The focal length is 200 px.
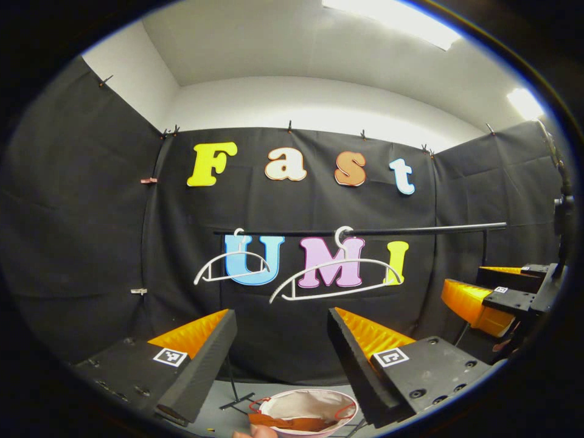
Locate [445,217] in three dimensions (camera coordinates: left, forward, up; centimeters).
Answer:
(-106.2, 103.1, 1.7)

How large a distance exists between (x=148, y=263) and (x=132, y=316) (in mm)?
360

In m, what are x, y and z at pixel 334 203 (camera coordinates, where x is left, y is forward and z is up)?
(-0.238, 1.052, 0.097)

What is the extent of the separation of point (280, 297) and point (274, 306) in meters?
0.068

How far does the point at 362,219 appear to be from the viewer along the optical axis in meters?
1.054

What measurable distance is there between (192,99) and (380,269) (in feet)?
7.341

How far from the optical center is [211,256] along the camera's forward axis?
946 mm

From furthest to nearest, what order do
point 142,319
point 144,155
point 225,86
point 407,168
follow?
point 225,86 → point 407,168 → point 144,155 → point 142,319

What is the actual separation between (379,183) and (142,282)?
5.094 feet

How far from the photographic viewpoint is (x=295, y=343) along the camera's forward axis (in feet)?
2.890

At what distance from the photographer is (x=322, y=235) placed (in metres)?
0.504

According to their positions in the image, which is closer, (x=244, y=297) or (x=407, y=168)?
(x=244, y=297)

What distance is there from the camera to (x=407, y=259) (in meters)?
1.023

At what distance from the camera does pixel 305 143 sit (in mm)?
1146

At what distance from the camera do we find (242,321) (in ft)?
2.875

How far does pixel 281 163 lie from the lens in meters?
1.094

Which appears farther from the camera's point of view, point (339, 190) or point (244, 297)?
point (339, 190)

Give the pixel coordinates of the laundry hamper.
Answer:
(308, 411)

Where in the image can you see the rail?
[362, 232]
